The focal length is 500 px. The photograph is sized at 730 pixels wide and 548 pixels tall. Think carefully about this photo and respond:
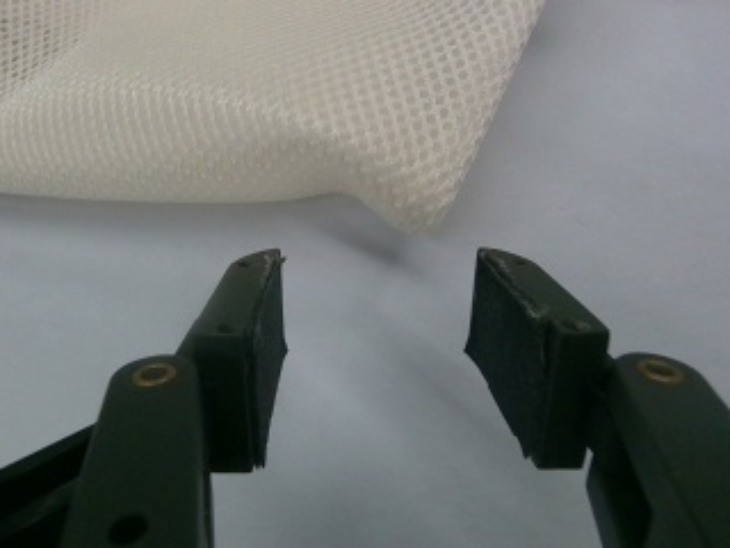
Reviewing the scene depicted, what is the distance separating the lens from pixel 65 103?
17.3 cm

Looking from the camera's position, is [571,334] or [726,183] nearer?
[571,334]

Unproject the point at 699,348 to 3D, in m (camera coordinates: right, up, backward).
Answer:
(0.090, -0.020, -0.136)

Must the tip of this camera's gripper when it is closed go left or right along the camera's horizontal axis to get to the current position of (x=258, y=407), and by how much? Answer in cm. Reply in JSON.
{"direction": "left", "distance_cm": 2.2}

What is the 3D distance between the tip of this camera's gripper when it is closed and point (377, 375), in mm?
40

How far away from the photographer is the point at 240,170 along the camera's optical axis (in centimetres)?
16.9

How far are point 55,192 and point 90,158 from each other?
0.027m

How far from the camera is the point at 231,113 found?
0.160 m

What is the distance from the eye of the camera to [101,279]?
0.572 ft

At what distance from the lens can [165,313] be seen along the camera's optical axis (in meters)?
0.164

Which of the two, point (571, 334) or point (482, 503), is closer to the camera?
point (571, 334)

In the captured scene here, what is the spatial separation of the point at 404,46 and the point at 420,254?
0.231 feet

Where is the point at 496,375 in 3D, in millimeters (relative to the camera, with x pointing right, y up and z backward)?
(23, -18, -89)

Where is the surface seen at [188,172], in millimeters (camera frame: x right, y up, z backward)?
(-62, 36, -172)

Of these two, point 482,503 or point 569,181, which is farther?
point 569,181

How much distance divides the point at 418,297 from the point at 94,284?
0.115m

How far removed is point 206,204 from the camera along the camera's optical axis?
0.605 feet

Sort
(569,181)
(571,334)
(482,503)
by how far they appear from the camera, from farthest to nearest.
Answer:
(569,181)
(482,503)
(571,334)

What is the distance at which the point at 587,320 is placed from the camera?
0.239 feet

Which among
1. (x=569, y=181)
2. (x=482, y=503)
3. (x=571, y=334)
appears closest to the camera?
(x=571, y=334)

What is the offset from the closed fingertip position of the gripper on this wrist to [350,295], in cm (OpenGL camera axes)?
(-1.0, 0.0, -4.5)

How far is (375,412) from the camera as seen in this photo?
0.140 metres

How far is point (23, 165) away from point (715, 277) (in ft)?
0.775

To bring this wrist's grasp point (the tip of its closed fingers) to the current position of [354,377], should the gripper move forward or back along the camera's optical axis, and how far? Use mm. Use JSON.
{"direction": "forward", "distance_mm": 33}

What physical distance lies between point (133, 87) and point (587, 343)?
0.165 metres

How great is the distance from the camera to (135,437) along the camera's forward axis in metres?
0.058

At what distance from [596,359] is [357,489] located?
0.273 feet
